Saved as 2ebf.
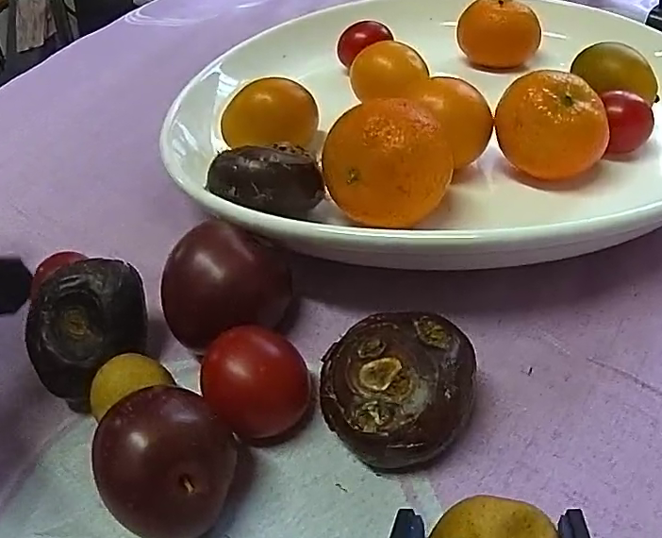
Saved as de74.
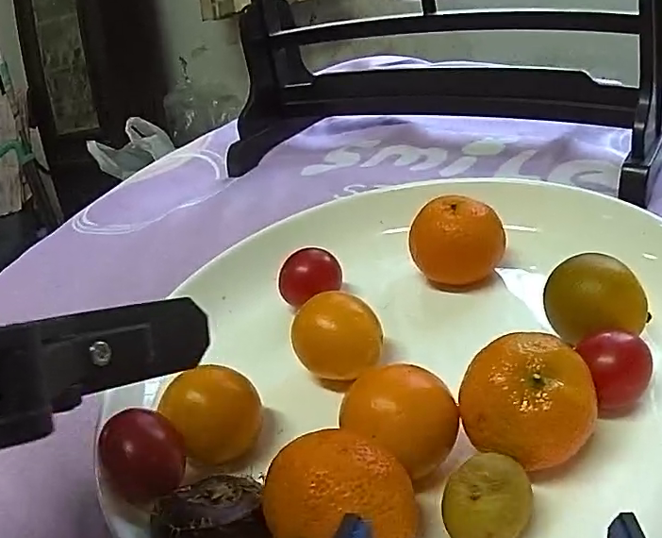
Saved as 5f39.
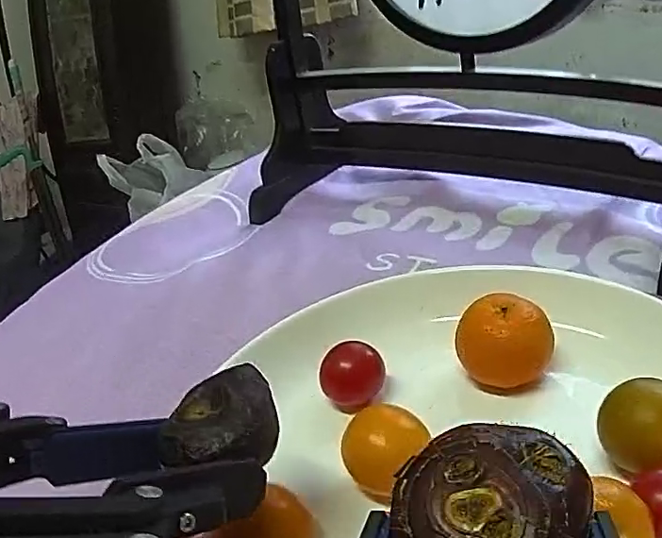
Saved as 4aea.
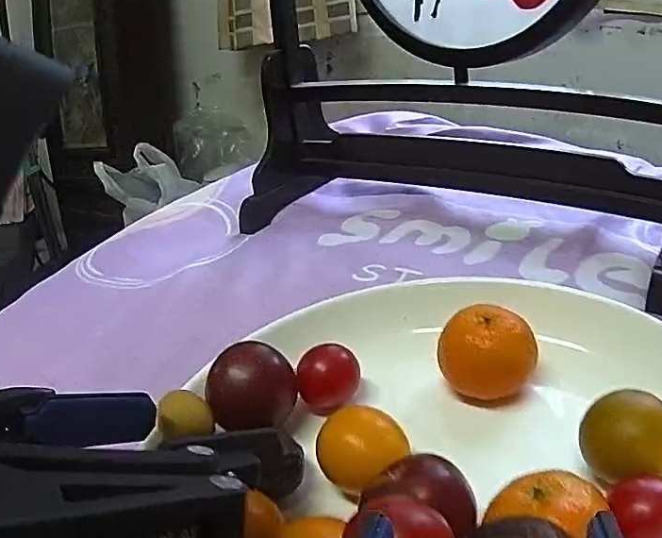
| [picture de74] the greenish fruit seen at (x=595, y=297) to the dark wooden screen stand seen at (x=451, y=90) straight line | 29 cm |
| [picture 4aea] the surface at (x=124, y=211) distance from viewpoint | 126 cm |
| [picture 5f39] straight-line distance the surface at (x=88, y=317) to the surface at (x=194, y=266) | 9 cm |
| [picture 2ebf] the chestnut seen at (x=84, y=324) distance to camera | 17 cm |
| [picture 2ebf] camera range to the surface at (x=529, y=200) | 21 cm |
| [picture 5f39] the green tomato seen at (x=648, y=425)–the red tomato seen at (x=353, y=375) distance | 13 cm |
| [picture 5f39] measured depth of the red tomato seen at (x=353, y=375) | 26 cm |
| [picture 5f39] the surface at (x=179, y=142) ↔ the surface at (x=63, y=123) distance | 48 cm |
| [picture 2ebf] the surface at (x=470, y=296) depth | 18 cm |
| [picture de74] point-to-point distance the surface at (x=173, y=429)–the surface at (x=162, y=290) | 18 cm |
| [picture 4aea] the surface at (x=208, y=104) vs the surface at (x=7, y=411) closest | the surface at (x=7, y=411) |
